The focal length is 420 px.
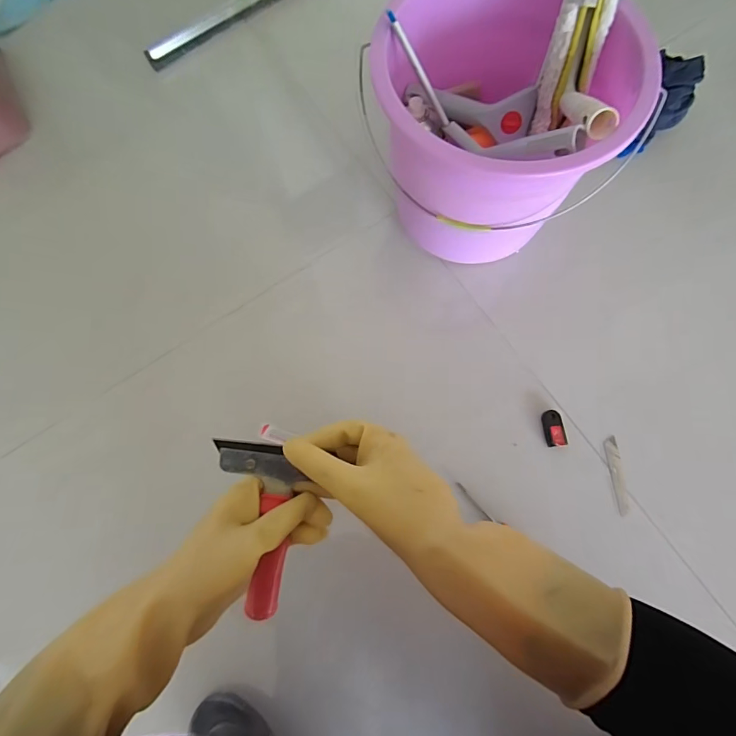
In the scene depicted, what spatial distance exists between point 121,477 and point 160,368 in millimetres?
163

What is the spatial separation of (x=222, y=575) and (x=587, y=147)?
506 mm

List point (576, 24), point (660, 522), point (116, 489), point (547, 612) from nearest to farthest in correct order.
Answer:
1. point (547, 612)
2. point (576, 24)
3. point (116, 489)
4. point (660, 522)

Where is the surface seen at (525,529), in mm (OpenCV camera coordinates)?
(217, 220, 575)

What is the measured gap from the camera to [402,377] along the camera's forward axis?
0.662 m

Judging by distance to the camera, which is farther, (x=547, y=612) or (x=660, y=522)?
(x=660, y=522)

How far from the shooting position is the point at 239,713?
523mm

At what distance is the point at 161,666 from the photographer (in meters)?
0.294

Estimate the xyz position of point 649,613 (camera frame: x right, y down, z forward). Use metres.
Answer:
(0.194, 0.168, 0.288)

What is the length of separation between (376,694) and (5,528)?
1.821ft

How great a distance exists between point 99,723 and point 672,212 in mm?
1105

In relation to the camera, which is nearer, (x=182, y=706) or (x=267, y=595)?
(x=267, y=595)

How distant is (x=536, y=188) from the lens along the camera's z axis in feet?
1.573

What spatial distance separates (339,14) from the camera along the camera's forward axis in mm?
930

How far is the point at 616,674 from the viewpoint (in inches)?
9.86

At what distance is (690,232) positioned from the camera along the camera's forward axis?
80.5 cm

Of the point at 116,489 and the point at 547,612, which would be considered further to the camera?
the point at 116,489

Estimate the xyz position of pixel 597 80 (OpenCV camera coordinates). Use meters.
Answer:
(0.277, -0.346, 0.481)

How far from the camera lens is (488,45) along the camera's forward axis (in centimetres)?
53.9

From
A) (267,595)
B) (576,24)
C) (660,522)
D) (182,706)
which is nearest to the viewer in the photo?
(267,595)

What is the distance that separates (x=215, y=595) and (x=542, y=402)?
1.600 ft

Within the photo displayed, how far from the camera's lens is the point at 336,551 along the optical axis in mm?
618

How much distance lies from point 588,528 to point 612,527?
1.43 inches
